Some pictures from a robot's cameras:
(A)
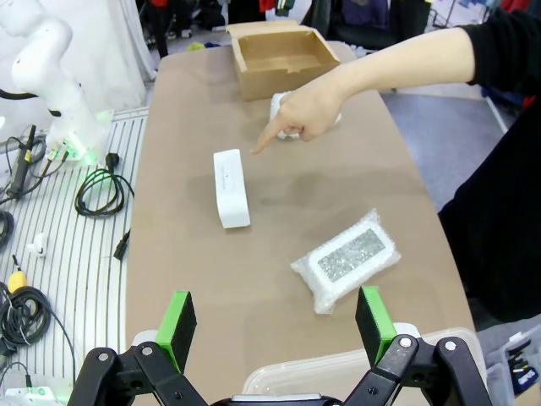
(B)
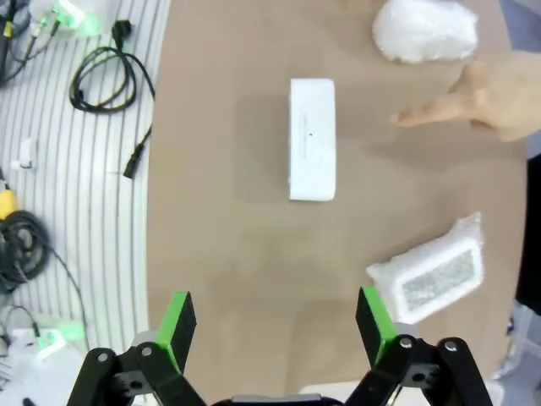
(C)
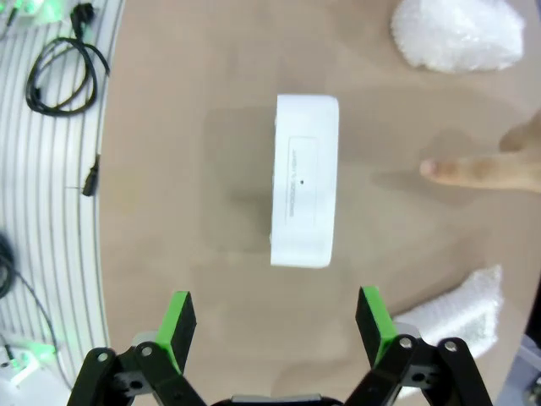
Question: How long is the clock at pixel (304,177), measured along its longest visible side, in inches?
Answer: 5.2 inches

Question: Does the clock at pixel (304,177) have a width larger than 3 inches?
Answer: Nope

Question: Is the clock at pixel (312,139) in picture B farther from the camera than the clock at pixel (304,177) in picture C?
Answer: Yep

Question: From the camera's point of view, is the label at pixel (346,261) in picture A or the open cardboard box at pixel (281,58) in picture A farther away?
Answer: The open cardboard box

